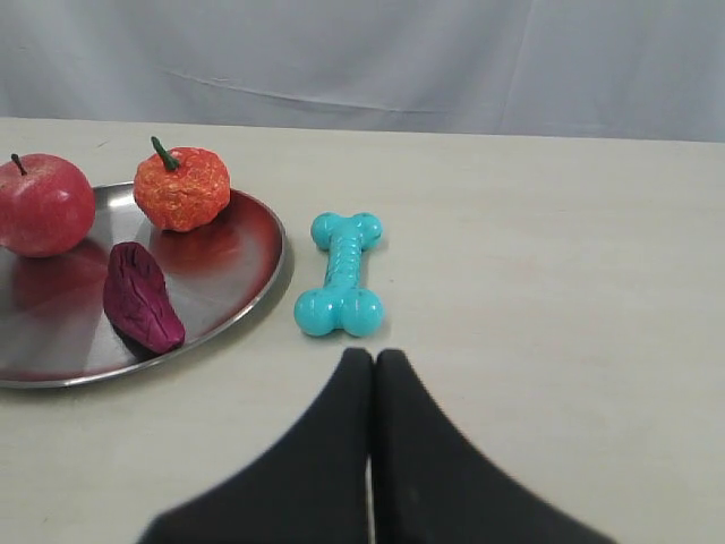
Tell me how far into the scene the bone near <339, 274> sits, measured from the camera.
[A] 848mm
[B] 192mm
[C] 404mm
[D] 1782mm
C
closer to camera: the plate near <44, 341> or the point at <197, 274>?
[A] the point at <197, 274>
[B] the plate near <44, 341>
B
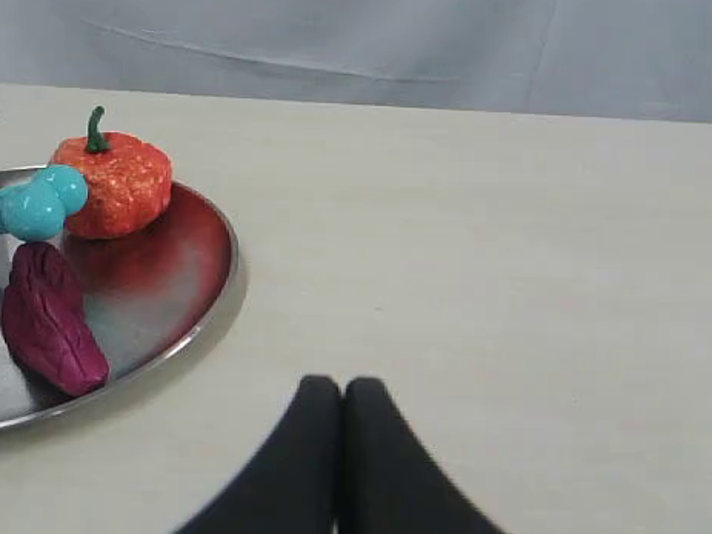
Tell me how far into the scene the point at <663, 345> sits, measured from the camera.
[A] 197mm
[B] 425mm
B
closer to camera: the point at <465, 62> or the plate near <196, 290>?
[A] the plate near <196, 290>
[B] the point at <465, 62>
A
